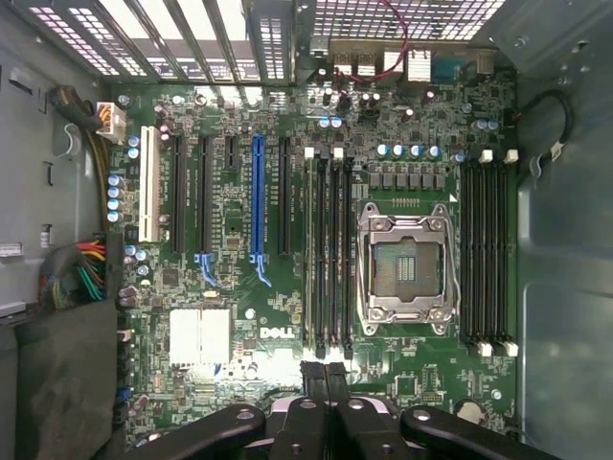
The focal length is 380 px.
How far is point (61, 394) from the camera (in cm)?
20.5
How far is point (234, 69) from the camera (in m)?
0.273
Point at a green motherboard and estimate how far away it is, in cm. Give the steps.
Location: (259, 272)
Opposite edges: (126, 263), (514, 249)
Span in pixels = sqrt((514 - 126)**2 + (263 - 249)**2) = 388 px
Physical span ~ 30.5 cm
Depth = focal length * physical span / span in pixels = 380 * 30.5 / 388 = 29.9 cm
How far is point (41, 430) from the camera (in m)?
0.190
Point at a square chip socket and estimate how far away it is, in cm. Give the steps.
Location: (407, 282)
Opposite edges: (407, 216), (408, 322)
Span in pixels = sqrt((408 - 407)**2 + (322 - 216)**2) = 106 px
Physical span ~ 8.3 cm
Depth = focal length * physical span / span in pixels = 380 * 8.3 / 106 = 29.8 cm
